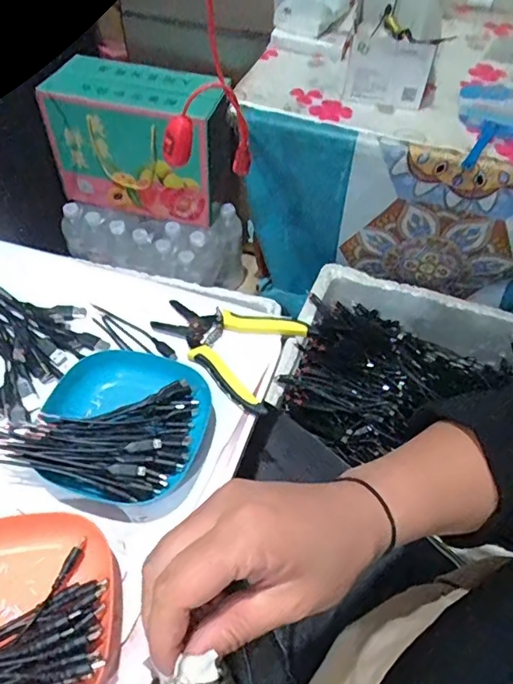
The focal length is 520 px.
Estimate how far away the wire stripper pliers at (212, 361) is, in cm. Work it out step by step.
Opposite edges: (151, 322), (308, 331)
Actual span across the view ≈ 15.9 cm
Apparent span = √((308 - 151)² + (331 - 322)²) = 157 px
Distance = focal length · actual span / apparent span = 520 · 15.9 / 157 = 52.7 cm
